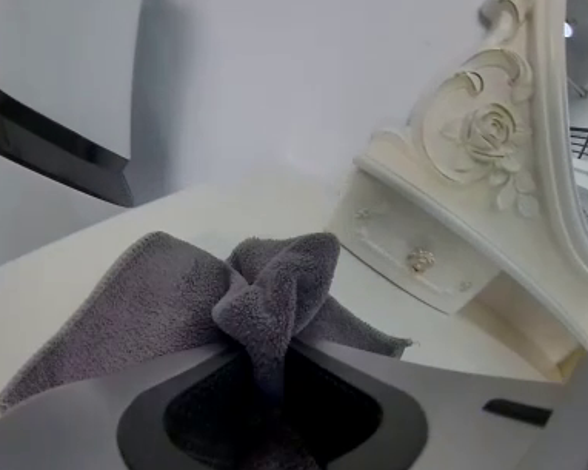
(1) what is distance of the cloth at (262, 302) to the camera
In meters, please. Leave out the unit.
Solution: 0.098
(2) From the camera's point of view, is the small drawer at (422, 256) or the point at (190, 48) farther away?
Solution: point at (190, 48)
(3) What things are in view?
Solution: A grey cloth held in a gripper, a cream dressing table with a small drawer, a carved mirror frame and a pale wall.
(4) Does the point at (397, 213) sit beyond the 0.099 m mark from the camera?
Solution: Yes.
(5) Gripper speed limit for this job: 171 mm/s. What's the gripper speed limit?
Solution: The gripper speed limit is 171 mm/s.
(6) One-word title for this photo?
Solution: Wiping
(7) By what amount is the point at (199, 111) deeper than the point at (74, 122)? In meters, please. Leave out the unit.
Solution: 0.197
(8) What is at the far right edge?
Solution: A mirror in a carved frame
